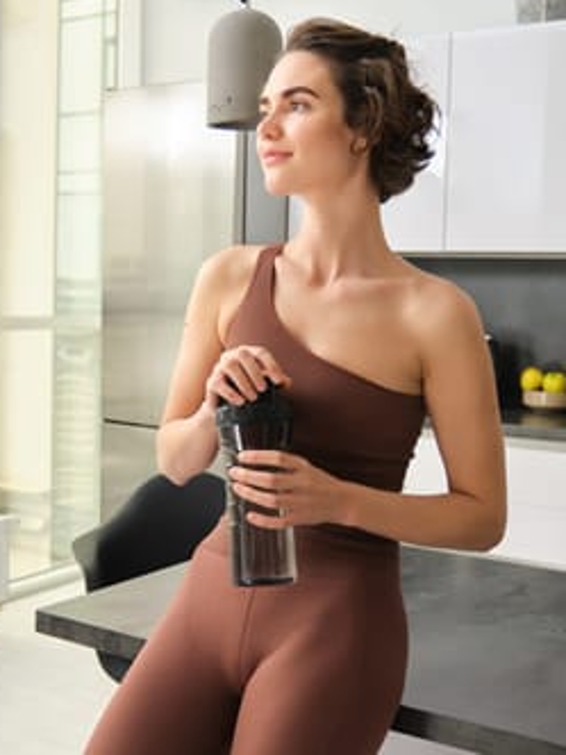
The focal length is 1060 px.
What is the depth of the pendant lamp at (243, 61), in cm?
171.0
